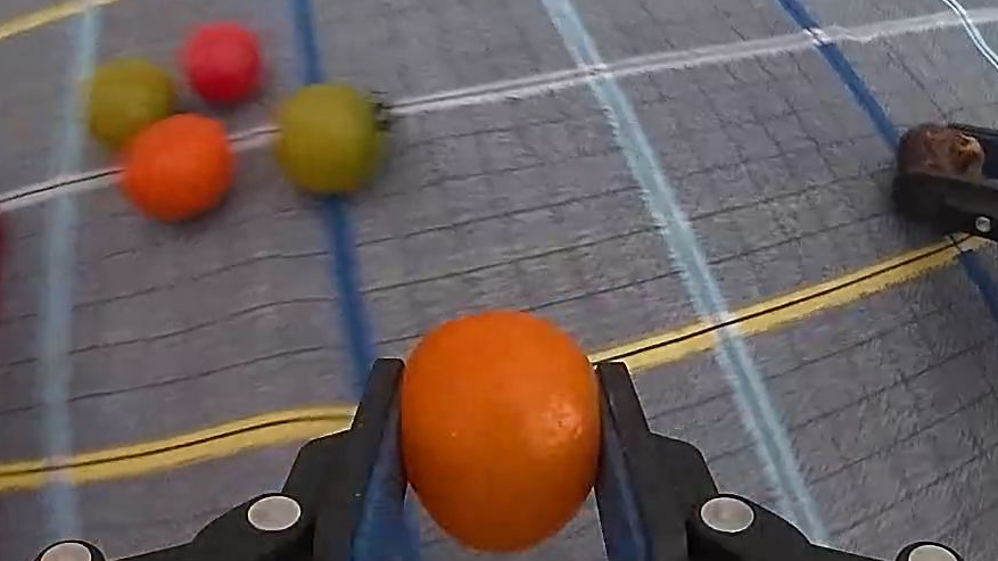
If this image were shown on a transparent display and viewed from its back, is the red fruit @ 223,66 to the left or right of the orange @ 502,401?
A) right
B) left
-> A) right
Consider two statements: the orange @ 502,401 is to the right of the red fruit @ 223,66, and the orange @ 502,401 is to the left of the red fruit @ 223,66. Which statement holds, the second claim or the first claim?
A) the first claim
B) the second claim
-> A) the first claim
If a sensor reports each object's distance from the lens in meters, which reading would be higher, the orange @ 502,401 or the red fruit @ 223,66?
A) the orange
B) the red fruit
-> B) the red fruit
